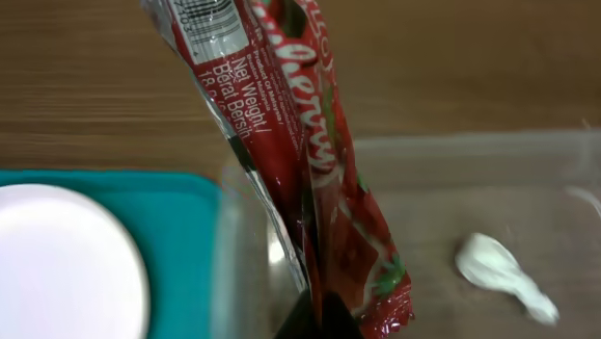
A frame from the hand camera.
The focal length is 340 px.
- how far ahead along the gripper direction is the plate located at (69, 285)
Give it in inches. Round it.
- Approximately 5 in
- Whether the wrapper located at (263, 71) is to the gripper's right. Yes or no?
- No
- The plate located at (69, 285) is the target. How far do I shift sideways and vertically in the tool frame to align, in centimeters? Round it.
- 19 cm left, then 10 cm down
